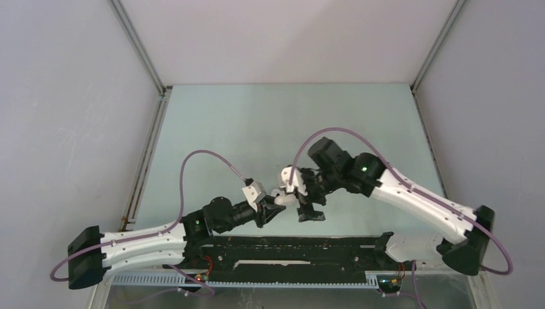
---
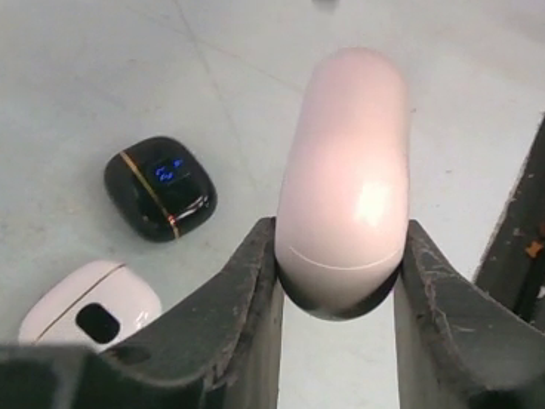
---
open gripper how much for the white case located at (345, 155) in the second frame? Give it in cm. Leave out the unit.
2.4
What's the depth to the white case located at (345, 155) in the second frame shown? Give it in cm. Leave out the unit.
12.2
